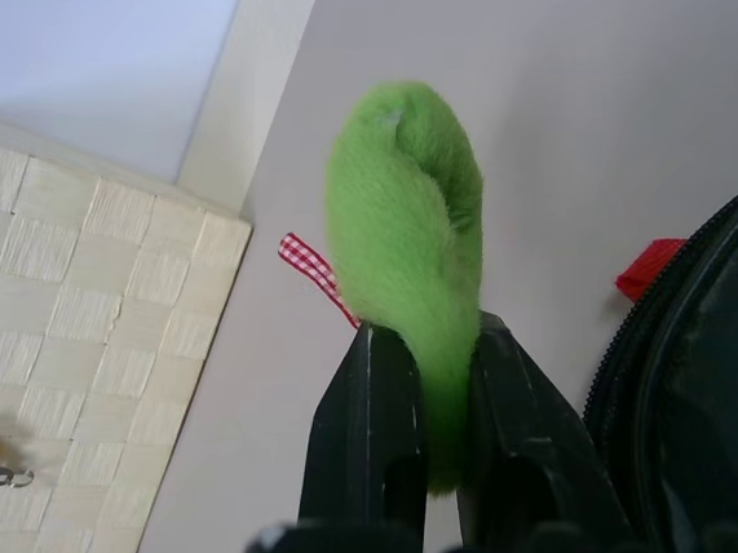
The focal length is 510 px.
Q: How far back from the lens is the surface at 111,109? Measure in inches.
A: Roughly 19.2in.
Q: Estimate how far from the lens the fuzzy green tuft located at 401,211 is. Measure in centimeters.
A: About 7.3cm.
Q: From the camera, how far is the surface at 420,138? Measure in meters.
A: Close to 0.078m.
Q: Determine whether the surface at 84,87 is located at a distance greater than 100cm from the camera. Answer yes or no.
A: no
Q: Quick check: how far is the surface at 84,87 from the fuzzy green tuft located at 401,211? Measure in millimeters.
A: Somewhere around 509mm.
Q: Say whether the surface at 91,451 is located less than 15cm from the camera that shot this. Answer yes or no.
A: no
